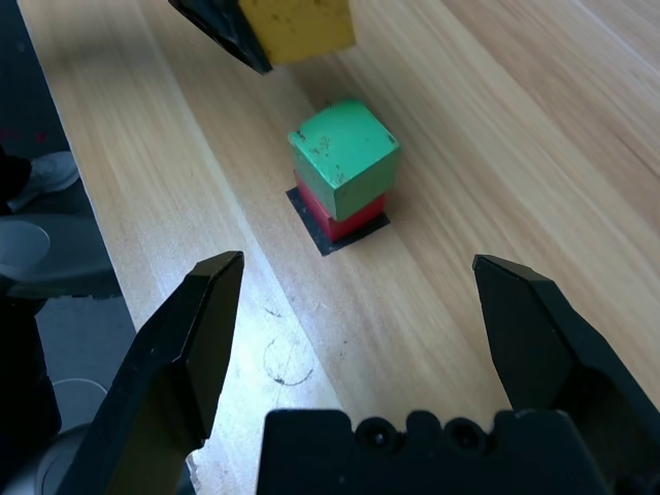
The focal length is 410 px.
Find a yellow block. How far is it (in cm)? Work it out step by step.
Position in the image: (294, 30)
Edge pixels: (255, 33), (353, 33)
Span in pixels = 353 - 255 = 98 px
Real span ≈ 3.8 cm
Distance from the camera = focal length · real span / span in pixels = 410 · 3.8 / 98 = 15.9 cm
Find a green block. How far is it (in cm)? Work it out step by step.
Position in the image: (347, 154)
Edge pixels: (315, 115), (378, 196)
Span in pixels = √((378 - 315)² + (196 - 115)²) = 103 px
Real span ≈ 5.3 cm
Distance from the camera = focal length · real span / span in pixels = 410 · 5.3 / 103 = 21.1 cm
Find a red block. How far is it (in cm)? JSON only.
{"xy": [335, 229], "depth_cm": 24.2}
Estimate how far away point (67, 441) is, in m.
0.343
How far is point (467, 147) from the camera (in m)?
0.276
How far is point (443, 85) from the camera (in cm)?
29.6
